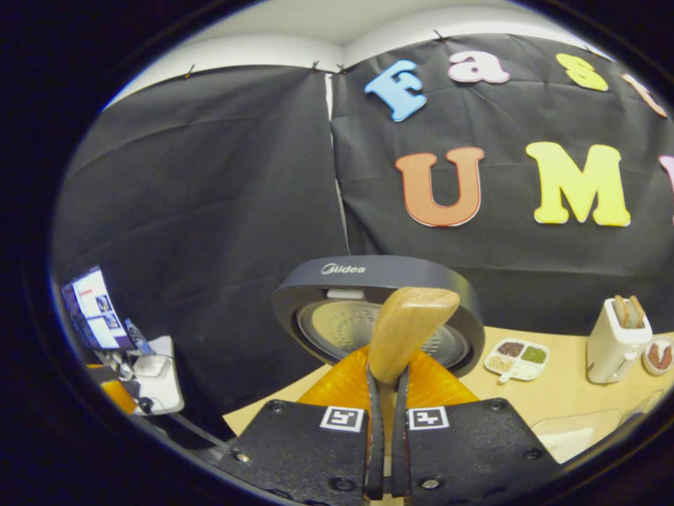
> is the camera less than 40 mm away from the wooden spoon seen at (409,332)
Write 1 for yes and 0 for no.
0
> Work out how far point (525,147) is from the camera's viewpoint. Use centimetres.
~44.0 cm.
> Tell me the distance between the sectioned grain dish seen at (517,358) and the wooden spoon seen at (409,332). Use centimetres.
~54.7 cm.
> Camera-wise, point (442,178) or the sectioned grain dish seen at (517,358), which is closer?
The sectioned grain dish seen at (517,358).
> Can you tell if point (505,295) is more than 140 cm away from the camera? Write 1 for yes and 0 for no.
0
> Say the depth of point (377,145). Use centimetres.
~80.9 cm.
